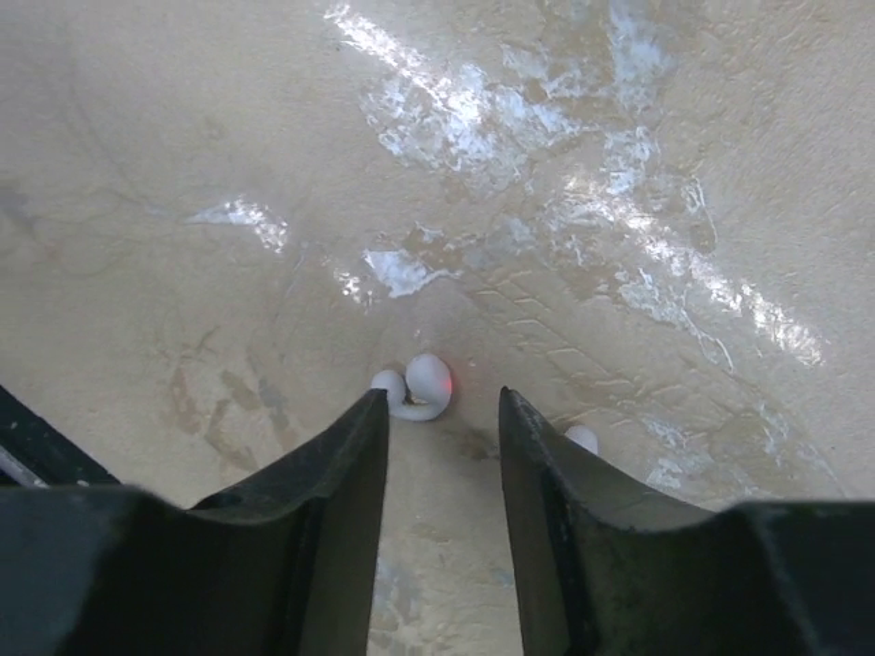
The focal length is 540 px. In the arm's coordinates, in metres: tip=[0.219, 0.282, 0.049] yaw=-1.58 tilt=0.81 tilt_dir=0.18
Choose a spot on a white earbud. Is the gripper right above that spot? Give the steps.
White earbud: pixel (429, 381)
Going straight down, the gripper lands at: (466, 379)
Gap right in the image ≈ -0.012 m
Gap up in the image ≈ -0.001 m
Image right, in the arm's axes = (cos(yaw), sin(yaw)) = (cos(-1.58), sin(-1.58)) = (-0.009, -1.000)
Image up, in the arm's axes = (-sin(yaw), cos(yaw)) = (1.000, -0.009)
Move = gap right · image right + gap up · image up = -0.012 · (-0.009, -1.000) + (-0.001) · (1.000, -0.009) = (-0.001, 0.012) m
Goal = tip + move = (0.219, 0.282) + (-0.001, 0.012) = (0.218, 0.294) m
Distance to move = √((-0.001)² + 0.012²) = 0.012 m
Lined up (within 0.02 m)? 0.012 < 0.02, so yes
